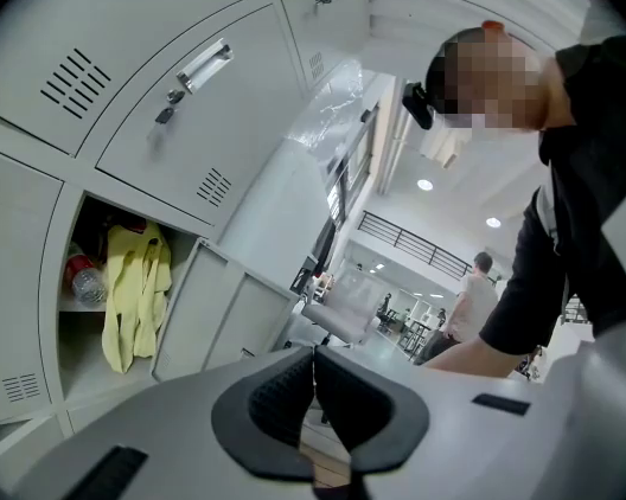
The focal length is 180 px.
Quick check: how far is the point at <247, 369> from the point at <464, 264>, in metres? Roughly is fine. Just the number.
7.5

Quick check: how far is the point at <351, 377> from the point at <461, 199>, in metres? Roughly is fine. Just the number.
6.8

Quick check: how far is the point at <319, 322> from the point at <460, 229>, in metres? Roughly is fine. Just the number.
6.7

